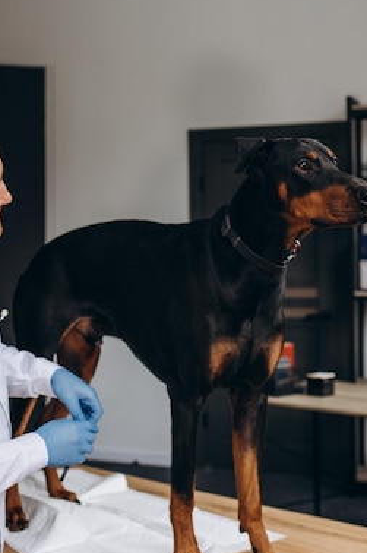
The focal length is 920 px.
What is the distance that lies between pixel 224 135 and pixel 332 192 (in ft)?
12.4

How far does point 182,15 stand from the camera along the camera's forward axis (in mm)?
5436

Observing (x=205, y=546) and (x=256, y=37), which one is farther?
(x=256, y=37)

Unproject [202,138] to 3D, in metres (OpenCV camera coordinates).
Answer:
(0.11, -0.82, 5.42)

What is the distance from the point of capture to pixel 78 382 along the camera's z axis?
1728 mm

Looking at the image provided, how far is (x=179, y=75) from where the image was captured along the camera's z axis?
5.44m

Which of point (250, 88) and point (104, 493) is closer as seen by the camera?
point (104, 493)

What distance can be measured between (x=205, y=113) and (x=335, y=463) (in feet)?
6.95

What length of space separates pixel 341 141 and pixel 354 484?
1841 mm

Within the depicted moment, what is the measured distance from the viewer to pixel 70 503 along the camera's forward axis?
7.78 feet

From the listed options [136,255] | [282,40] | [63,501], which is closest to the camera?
[136,255]

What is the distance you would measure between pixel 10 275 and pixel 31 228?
33 centimetres

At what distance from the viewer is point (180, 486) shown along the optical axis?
184 centimetres

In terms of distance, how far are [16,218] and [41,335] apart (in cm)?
312

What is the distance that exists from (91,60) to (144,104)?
1.50 feet

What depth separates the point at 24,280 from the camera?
2.27m

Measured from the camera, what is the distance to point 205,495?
2546 mm

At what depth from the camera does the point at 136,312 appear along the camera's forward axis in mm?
2032

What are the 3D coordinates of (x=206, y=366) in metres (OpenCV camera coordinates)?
(0.05, 0.18, 1.82)

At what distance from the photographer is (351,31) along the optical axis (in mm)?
5092

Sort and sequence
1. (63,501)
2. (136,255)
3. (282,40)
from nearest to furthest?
(136,255)
(63,501)
(282,40)

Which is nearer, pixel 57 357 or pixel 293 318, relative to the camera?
pixel 57 357

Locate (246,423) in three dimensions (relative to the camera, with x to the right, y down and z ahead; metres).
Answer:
(0.13, 0.30, 1.92)
